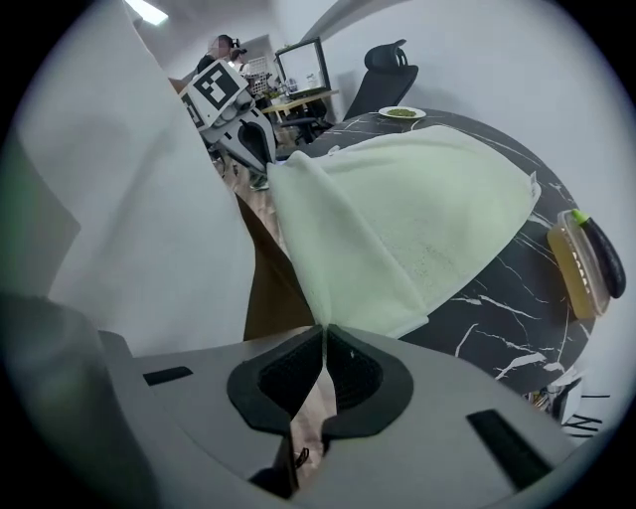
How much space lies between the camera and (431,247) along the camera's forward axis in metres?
0.141

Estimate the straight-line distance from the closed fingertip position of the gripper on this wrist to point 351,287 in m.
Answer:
0.050

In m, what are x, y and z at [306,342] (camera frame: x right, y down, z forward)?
(-0.010, 0.055, 0.083)

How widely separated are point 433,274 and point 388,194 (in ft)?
0.374

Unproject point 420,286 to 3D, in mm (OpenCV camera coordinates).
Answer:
(97, 34, 132)

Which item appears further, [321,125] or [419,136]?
[321,125]

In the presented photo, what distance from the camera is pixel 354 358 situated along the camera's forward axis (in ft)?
0.239

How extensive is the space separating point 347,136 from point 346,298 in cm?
39.3

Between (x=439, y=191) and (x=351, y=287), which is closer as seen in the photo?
(x=351, y=287)

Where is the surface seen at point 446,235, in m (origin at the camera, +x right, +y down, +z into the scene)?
(0.141, -0.020, 0.143)

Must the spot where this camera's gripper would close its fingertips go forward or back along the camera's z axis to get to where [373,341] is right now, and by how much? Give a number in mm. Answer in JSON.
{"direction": "back", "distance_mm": 27}

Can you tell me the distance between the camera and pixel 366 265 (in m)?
0.142

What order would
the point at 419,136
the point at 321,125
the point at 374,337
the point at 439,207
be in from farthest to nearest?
1. the point at 321,125
2. the point at 419,136
3. the point at 439,207
4. the point at 374,337

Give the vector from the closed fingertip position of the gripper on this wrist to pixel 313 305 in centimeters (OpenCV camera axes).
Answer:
(-0.1, -0.7, 2.0)

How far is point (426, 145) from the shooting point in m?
0.220

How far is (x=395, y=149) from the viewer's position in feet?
0.752

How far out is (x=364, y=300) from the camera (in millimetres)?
133

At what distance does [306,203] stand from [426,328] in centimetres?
18.6

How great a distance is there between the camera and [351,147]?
0.263m

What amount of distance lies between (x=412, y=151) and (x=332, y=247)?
0.798 ft

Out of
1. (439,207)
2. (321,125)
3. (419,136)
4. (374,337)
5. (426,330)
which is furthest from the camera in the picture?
(321,125)

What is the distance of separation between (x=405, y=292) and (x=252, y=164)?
289 mm

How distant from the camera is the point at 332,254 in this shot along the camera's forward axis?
0.150 metres

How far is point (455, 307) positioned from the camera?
0.372 ft

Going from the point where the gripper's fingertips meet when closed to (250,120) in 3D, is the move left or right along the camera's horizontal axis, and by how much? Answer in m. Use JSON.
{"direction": "left", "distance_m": 0.111}

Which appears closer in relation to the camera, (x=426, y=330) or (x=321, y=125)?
(x=426, y=330)

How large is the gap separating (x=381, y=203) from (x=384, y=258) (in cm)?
7.7
